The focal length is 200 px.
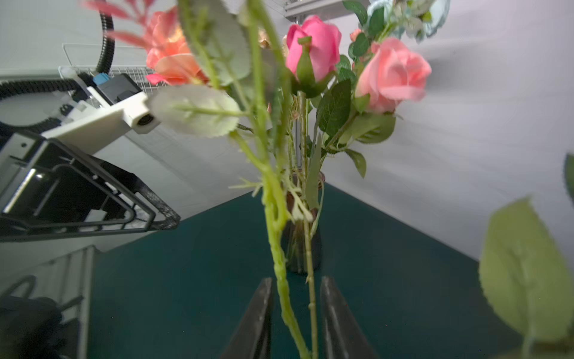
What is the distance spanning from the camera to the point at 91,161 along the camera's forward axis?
16.1cm

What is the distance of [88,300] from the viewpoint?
0.420 m

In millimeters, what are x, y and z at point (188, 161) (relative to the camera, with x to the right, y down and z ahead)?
(-329, -43, 645)

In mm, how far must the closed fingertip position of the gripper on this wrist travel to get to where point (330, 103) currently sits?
182

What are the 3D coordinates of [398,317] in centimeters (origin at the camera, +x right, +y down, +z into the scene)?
(21.1, 26.0, 39.7)

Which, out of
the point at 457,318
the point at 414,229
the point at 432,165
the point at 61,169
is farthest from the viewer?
the point at 414,229

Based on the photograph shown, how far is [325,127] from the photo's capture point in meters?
0.240

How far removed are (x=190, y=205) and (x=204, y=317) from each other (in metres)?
0.384

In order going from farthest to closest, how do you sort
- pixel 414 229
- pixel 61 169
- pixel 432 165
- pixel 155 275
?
pixel 414 229 > pixel 432 165 > pixel 155 275 > pixel 61 169

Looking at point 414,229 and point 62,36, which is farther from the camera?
point 414,229

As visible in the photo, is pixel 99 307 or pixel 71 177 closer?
pixel 71 177

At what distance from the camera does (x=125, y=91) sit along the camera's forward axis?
0.197m

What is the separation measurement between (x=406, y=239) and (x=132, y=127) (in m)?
0.657

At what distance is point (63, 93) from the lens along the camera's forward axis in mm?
182

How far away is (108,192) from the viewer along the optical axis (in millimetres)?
157

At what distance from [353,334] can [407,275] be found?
518mm

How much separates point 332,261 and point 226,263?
0.270 m

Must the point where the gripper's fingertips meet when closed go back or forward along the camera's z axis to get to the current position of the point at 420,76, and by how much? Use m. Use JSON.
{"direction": "forward", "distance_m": 0.062}

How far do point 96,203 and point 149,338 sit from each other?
1.119ft

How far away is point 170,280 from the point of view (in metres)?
0.466

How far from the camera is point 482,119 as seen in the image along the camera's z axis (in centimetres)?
42.6

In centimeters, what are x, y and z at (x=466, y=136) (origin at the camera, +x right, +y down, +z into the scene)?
(39.8, -8.4, 45.5)

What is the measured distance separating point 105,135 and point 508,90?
2.116 ft

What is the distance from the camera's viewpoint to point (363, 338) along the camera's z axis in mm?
62

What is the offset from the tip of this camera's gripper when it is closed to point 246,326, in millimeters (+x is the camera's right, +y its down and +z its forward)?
(-15, -5, -30)

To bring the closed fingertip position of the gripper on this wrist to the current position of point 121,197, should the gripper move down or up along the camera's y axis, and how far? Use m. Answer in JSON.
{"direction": "up", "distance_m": 0.034}

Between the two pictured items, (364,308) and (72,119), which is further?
(364,308)
